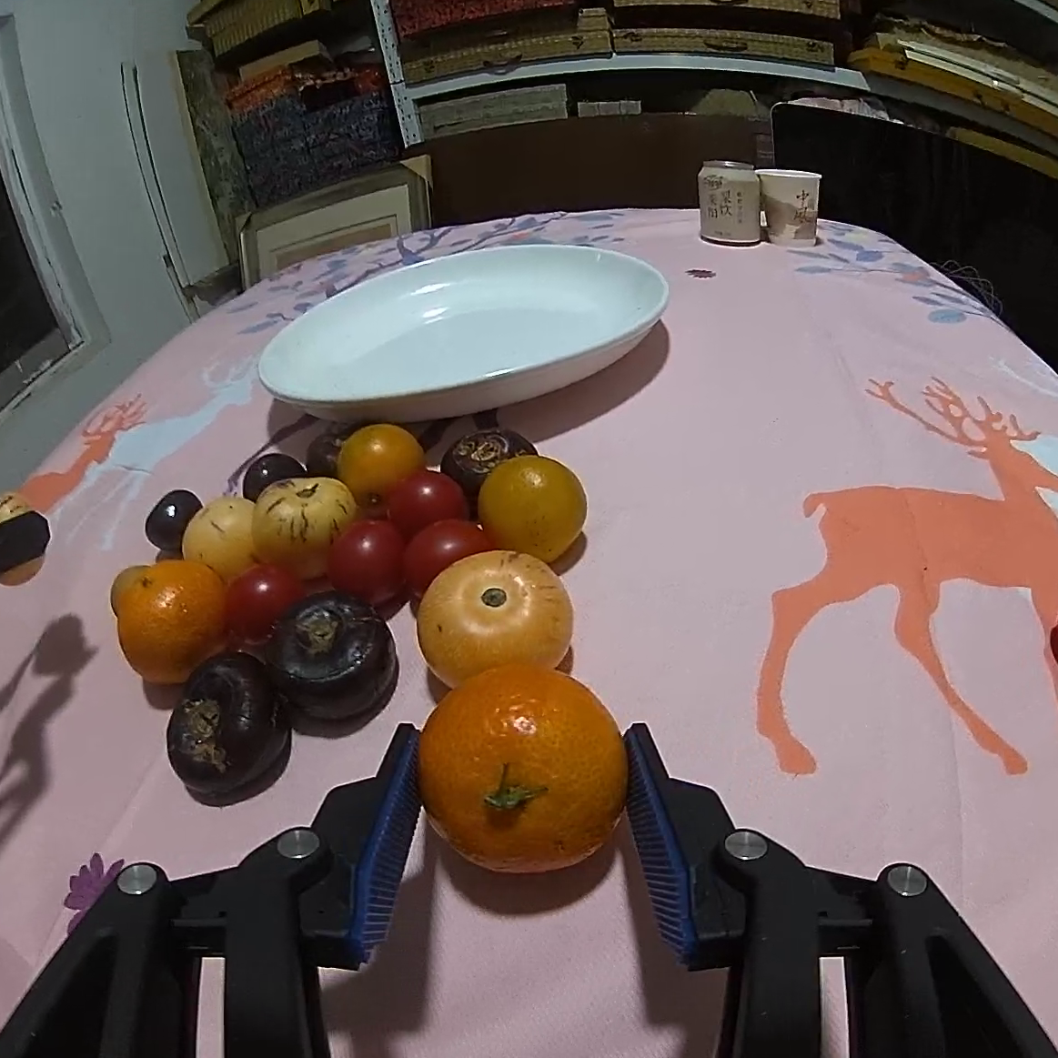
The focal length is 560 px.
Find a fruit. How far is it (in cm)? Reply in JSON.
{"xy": [523, 763], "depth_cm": 9.9}
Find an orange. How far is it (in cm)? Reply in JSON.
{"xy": [169, 611], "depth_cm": 16.4}
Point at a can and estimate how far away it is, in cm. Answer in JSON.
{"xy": [726, 184], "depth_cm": 41.7}
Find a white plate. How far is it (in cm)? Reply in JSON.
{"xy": [488, 327], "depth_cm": 34.2}
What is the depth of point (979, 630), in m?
0.15
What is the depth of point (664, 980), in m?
0.10
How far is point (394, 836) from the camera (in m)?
0.09
